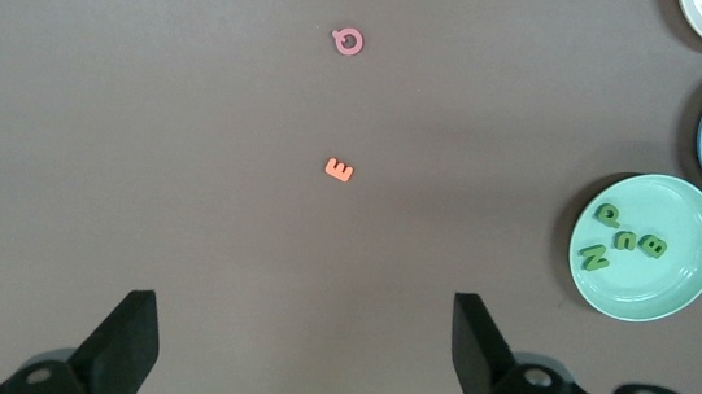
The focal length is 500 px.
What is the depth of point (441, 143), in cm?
64.1
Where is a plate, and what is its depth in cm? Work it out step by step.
Position in the image: (665, 217)
Edge pixels: (646, 175), (646, 319)
Apparent size = 319 - 175 = 144 px
Physical size: about 19.7 cm
Depth = focal length * physical size / apparent size = 500 * 19.7 / 144 = 68.4 cm
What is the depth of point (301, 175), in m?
0.64
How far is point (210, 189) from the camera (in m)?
0.64
